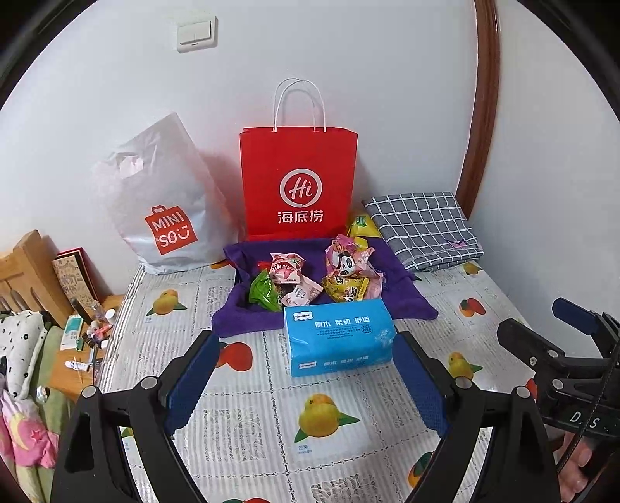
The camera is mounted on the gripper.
Could you check if the blue tissue pack at (339,341) is closer to the camera than 10 cm?
a) Yes
b) No
Answer: b) No
Please identify which of the purple towel at (407,298) and point (339,308) is nearest the camera.
a) the purple towel at (407,298)
b) point (339,308)
Answer: b) point (339,308)
Depth of the bench at (329,433) from the viewer?
a) 24.8 cm
b) 16.0 cm
c) 38.4 cm
Answer: a) 24.8 cm
Depth to point (138,113), please.
a) 70.6 cm
b) 35.1 cm
Answer: b) 35.1 cm
Length of the straight line joining point (309,428) and point (106,205)?
a) 52.9 cm
b) 75.7 cm
c) 154.6 cm
d) 108.2 cm
Answer: a) 52.9 cm
What's the camera's distance to point (159,192)?
a) 34.6 cm
b) 65.1 cm
Answer: a) 34.6 cm
Which one is more distant from the lens: point (396,235) or point (309,428)?
a) point (396,235)
b) point (309,428)
Answer: a) point (396,235)
how far away is point (388,122) from the camera in this shot
a) 11.3 cm
b) 50.2 cm
c) 23.8 cm
Answer: b) 50.2 cm
